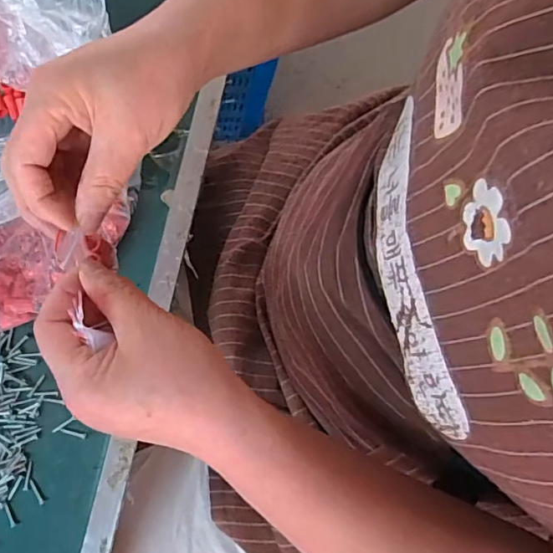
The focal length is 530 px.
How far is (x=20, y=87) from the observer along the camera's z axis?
1.363 feet

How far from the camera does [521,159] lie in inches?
7.58

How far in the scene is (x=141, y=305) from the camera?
25.6 centimetres

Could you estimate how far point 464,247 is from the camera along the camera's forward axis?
0.787 feet

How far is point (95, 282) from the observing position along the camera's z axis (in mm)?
263

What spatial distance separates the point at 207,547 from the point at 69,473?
12.0 centimetres

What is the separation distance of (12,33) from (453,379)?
1.246 ft

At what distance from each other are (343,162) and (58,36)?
0.751 ft

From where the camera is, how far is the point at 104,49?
25.3 centimetres

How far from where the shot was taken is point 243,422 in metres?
0.249

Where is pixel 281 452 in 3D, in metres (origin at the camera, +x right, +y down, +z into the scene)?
(0.000, 0.082, 0.251)

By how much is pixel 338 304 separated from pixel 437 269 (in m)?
0.080

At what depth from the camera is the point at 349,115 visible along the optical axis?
518 millimetres

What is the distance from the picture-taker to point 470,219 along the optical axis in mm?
235

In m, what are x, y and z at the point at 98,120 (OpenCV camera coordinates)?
(-0.089, -0.077, 0.253)

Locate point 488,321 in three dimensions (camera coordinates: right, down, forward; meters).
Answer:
(0.076, 0.018, 0.231)

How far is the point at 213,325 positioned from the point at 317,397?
113mm
